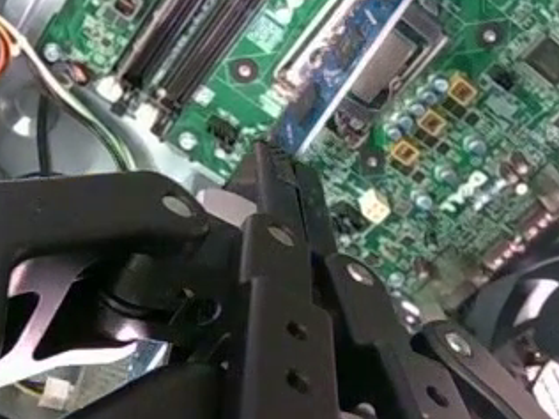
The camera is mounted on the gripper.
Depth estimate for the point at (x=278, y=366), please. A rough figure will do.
9 centimeters
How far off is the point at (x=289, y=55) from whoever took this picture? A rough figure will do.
30 centimeters
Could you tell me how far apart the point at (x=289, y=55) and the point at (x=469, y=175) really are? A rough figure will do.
11 centimeters
